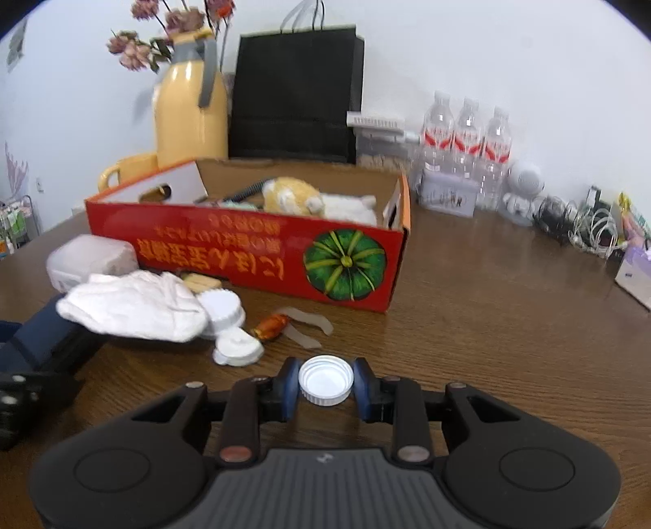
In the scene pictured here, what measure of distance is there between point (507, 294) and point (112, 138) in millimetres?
1160

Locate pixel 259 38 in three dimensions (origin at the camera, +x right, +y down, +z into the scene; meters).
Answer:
(-0.133, -0.512, 0.437)

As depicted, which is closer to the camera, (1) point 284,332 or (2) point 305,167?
(1) point 284,332

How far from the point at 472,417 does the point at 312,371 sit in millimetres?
71

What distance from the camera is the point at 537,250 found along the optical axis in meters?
0.402

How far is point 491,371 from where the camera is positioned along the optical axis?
0.615 feet

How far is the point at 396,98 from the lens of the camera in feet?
1.740

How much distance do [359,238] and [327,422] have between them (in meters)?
0.119

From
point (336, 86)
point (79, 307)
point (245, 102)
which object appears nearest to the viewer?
point (79, 307)

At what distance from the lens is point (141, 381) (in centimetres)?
15.8

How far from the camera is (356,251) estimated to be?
0.681 ft

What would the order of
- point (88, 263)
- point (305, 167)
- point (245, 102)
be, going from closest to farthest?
point (88, 263), point (305, 167), point (245, 102)

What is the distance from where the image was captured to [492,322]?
0.236 meters

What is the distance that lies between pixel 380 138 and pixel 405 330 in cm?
38.5

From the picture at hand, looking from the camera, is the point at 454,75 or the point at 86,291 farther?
the point at 454,75

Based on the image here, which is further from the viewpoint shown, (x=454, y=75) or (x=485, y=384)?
(x=454, y=75)

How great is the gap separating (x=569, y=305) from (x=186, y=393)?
0.377 m

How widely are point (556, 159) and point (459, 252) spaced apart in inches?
17.47

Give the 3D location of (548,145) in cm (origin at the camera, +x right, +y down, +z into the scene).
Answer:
(48.9, -32.6, 47.0)

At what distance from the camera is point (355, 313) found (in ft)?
0.765

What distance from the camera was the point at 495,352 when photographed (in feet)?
0.668

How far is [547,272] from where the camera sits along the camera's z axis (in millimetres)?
334

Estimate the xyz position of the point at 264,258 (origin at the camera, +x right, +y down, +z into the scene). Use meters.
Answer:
(-0.047, -0.027, 0.228)
